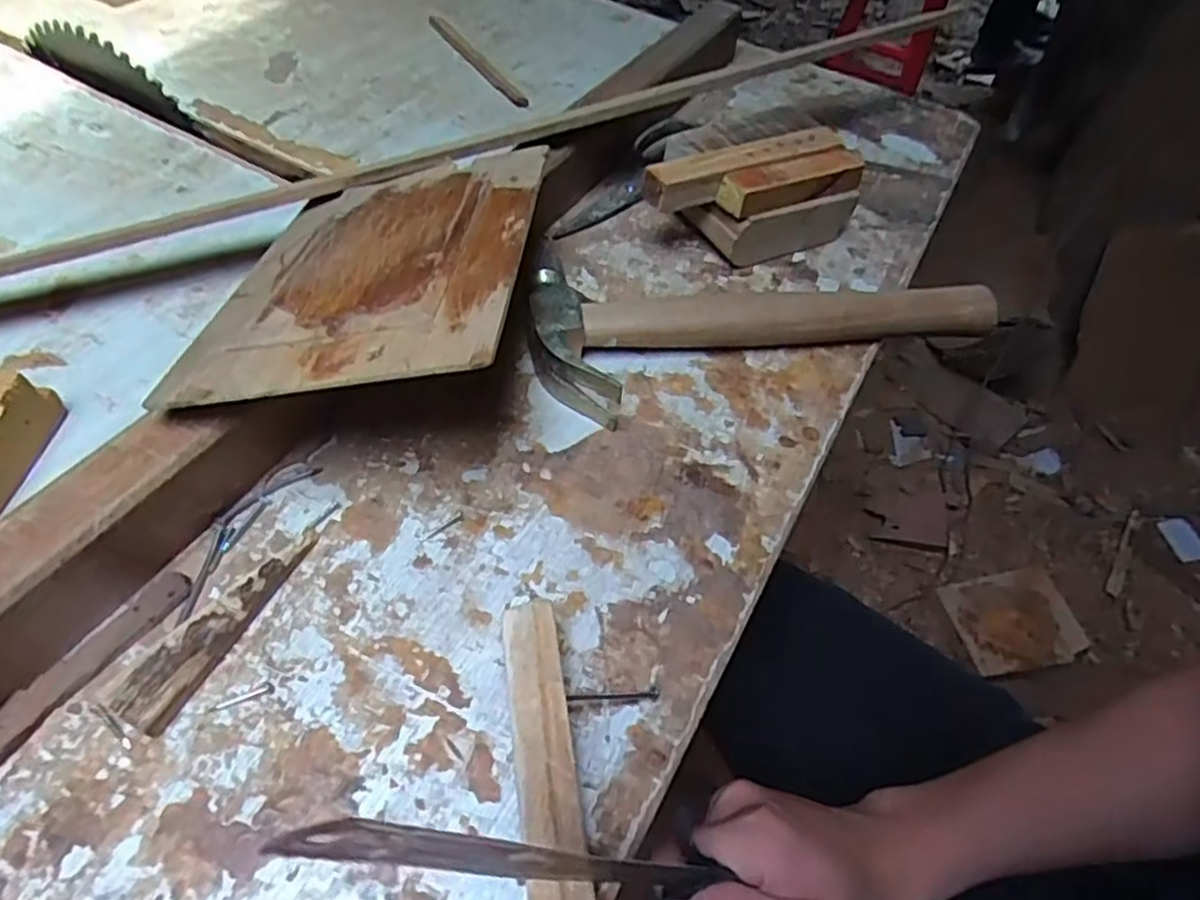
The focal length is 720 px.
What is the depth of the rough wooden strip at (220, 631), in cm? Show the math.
Endpoints: (312, 532), (122, 723)
Real size ≈ 11.2 cm
Apparent size = √((312 − 122)² + (723 − 532)²) = 269 px
Distance = focal length × real size / apparent size = 720 × 11.2 / 269 = 30.0 cm
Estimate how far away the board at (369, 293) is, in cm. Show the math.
Endpoints: (144, 406), (545, 146)
Real size ≈ 23.9 cm
Apparent size = √((545 − 144)² + (406 − 146)²) = 478 px
Distance = focal length × real size / apparent size = 720 × 23.9 / 478 = 36.0 cm
